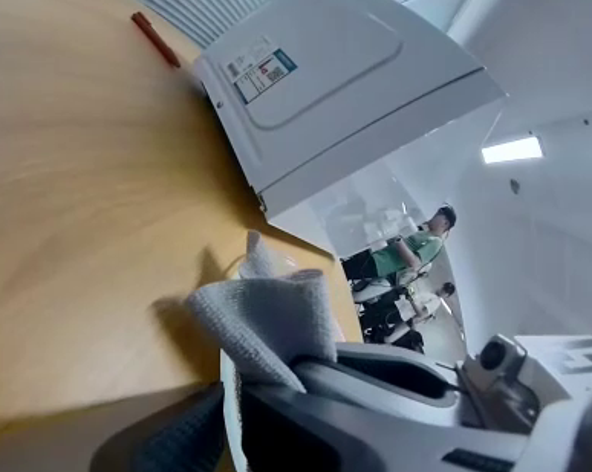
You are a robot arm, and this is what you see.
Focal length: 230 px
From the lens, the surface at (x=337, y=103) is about 0.204 meters away.
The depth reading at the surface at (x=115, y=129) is 0.120 meters.
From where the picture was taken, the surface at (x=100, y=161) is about 0.098 meters away.
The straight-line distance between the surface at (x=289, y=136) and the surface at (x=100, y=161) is 0.162 meters.
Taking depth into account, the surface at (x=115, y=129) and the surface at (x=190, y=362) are 0.157 meters apart.
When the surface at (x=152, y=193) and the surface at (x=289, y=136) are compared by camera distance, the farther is the surface at (x=289, y=136).
